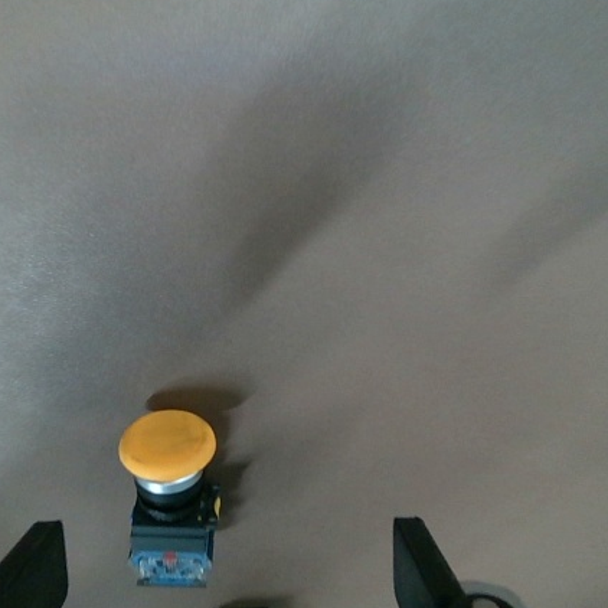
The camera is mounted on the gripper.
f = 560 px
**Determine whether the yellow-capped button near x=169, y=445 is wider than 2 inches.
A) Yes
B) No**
B

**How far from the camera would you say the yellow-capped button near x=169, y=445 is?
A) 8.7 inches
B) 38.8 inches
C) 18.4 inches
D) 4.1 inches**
A

